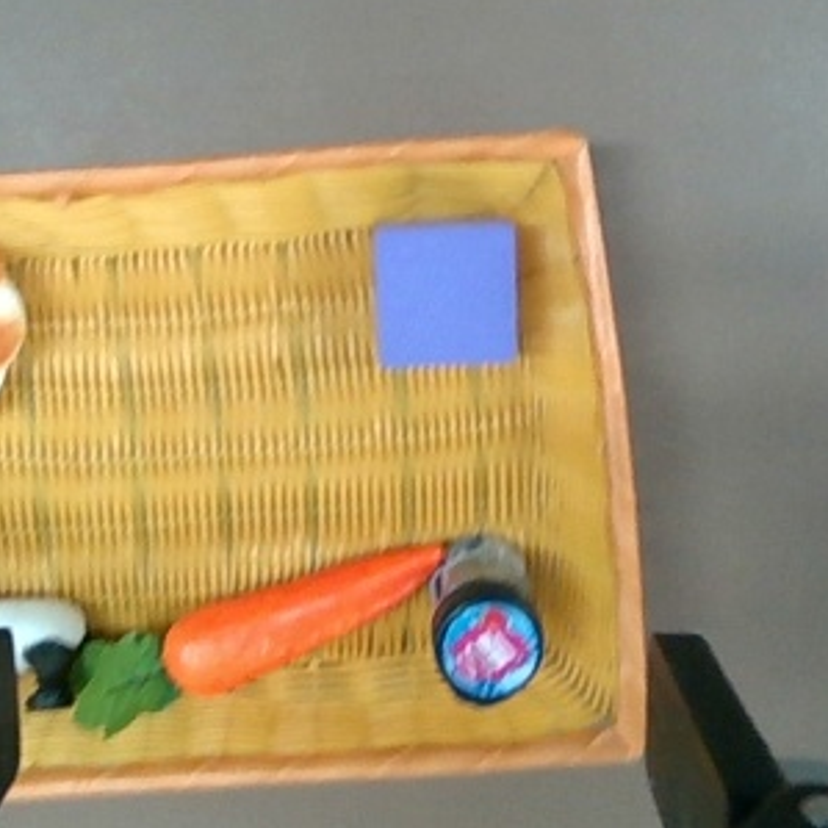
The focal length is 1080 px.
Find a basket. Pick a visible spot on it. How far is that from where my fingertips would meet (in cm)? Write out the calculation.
Where the fingertips would meet: pixel (331, 697), depth ≈ 16.4 cm
Basket: pixel (198, 438), depth ≈ 53.0 cm
Ahead = object depth - fingertip depth = 53.0 - 16.4 = 36.6 cm
Right of the fingertips ≈ -8.9 cm
Down from the fingertips ≈ 1.0 cm
Distance = sqrt(ahead^2 + right^2 + down^2) = sqrt(36.6^2 + (-8.9)^2 + 1.0^2) = 37.7 cm
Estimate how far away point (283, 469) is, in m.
0.530
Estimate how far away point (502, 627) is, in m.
0.452
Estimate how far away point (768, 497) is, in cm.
54.0
